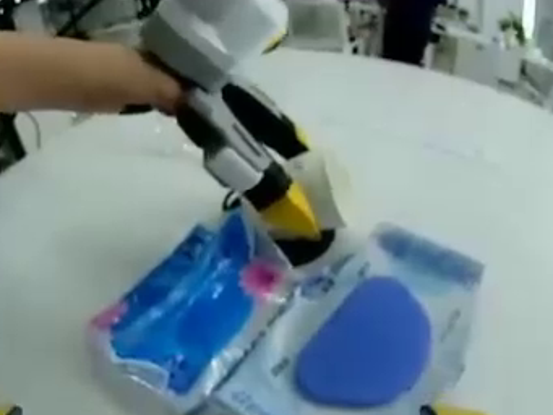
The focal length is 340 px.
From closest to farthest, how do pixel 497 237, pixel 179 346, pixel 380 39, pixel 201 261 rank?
pixel 179 346, pixel 201 261, pixel 497 237, pixel 380 39

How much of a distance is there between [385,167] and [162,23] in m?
0.32

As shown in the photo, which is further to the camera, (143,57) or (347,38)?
(347,38)

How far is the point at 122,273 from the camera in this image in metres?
0.27

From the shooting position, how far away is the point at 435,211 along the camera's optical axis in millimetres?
341

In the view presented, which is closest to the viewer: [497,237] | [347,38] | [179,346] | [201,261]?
[179,346]

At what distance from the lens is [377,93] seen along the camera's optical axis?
668mm

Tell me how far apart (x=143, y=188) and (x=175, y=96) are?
0.22m

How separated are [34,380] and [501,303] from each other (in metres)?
0.38

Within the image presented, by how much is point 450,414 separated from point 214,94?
19.8cm

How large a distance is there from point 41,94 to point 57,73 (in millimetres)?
16

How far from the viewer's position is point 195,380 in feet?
0.61

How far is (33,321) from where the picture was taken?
0.732 ft

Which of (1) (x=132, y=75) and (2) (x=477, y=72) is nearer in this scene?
(1) (x=132, y=75)

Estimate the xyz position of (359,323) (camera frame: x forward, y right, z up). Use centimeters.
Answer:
(21.9, 5.8, -7.6)

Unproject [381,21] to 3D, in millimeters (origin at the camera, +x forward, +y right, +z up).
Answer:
(2367, 879, 1485)

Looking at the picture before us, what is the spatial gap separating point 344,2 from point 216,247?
259.9cm

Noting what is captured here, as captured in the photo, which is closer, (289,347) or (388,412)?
(388,412)

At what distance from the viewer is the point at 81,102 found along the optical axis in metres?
0.17

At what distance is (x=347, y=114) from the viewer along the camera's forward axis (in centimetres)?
56.1

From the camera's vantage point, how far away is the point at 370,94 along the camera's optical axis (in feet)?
2.17

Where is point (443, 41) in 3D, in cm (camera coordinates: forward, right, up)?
(250.8, 149.6, 148.2)

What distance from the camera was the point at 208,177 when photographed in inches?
15.64
